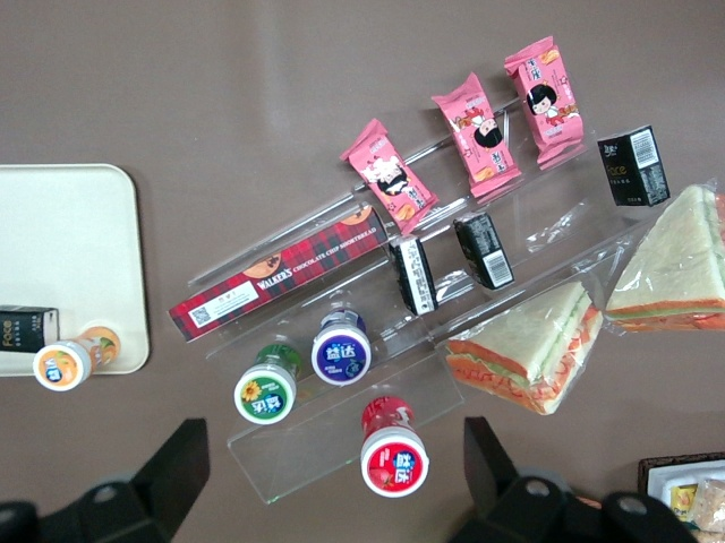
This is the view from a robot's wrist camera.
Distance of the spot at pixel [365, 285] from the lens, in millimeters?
556 millimeters
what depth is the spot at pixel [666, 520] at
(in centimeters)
8 centimeters
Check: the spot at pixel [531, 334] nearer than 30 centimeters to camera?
no
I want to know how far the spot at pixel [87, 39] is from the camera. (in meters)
0.51 meters
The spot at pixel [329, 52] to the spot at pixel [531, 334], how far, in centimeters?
40 centimeters
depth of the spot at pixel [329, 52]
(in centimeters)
52 centimeters
